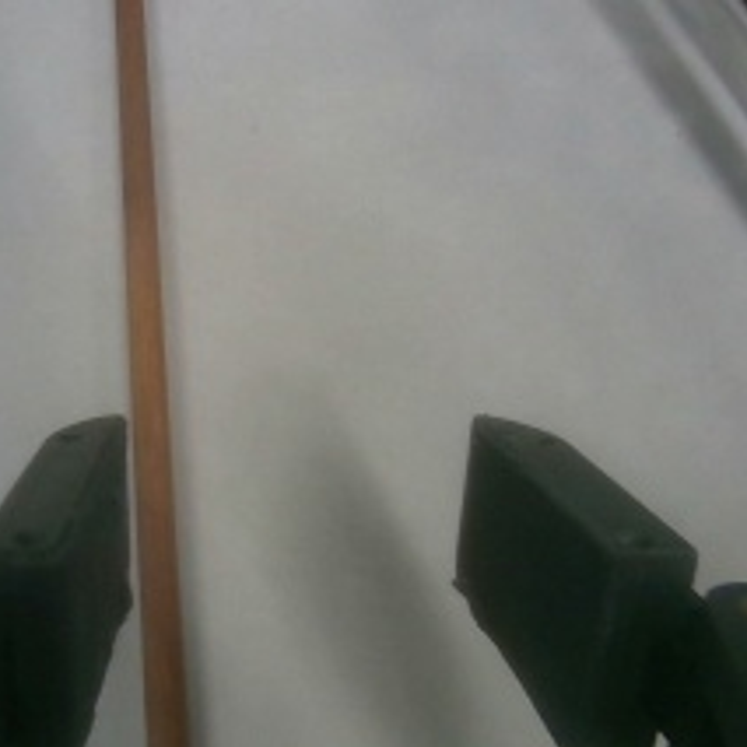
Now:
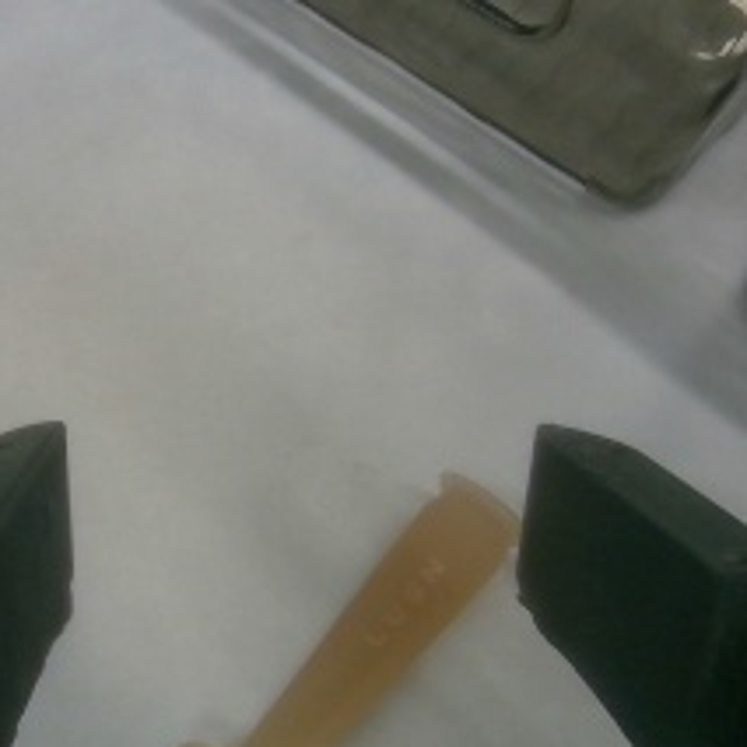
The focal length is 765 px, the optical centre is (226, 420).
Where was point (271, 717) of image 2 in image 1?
out of view
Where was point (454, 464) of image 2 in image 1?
out of view
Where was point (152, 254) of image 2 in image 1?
[456, 338]
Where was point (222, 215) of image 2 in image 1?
[562, 314]
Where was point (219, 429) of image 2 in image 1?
hidden
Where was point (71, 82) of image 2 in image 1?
[404, 39]
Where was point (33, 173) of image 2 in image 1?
[323, 163]
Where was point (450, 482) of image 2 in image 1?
out of view
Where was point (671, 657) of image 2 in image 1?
on the gripper
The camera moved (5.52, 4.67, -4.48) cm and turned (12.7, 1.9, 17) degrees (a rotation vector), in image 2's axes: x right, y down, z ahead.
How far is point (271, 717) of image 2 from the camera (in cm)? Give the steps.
Same point in image 1: out of view, so can't triangulate
Depth ≈ 15.1 cm
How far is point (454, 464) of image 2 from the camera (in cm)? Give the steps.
Same point in image 1: out of view, so can't triangulate
Depth ≈ 16.4 cm
